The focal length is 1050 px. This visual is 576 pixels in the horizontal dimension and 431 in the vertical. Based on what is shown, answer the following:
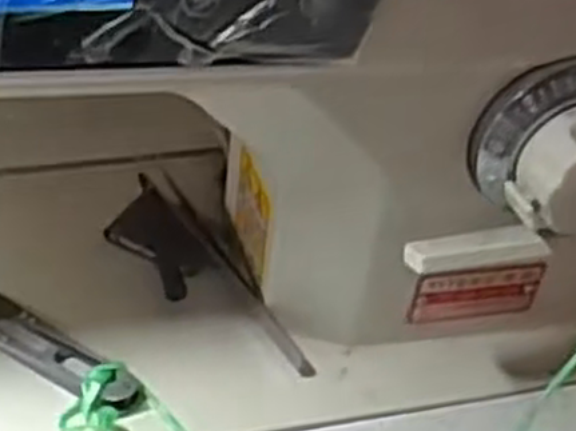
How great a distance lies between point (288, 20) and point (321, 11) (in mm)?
10

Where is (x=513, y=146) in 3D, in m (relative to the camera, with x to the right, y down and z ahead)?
(0.076, -0.023, 0.366)

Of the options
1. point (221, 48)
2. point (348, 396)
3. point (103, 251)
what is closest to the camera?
point (221, 48)

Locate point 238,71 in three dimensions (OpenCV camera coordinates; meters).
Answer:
(-0.015, -0.044, 0.326)

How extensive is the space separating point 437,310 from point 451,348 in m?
0.023

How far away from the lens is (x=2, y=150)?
19.47 inches

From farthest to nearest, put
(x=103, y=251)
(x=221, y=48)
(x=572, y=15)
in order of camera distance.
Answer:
(x=103, y=251) > (x=572, y=15) > (x=221, y=48)

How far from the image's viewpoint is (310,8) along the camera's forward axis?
31.7 cm

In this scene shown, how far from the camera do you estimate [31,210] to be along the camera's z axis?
46.6 cm

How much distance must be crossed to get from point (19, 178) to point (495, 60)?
0.235m

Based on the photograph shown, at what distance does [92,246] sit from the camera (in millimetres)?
456

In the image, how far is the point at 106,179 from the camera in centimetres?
48.2

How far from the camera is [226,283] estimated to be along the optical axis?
445 mm

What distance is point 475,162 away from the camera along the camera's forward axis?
14.75 inches

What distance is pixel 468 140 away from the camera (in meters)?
0.373

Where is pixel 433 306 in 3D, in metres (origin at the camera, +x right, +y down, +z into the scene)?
(0.058, 0.036, 0.424)

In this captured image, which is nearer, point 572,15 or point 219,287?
point 572,15

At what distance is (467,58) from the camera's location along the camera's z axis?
0.352 metres

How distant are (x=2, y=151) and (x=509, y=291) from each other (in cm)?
24.3

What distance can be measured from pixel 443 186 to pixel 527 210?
0.033 m

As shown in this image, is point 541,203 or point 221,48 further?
point 541,203

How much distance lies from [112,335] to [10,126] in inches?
5.12

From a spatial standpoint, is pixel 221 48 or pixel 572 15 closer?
pixel 221 48
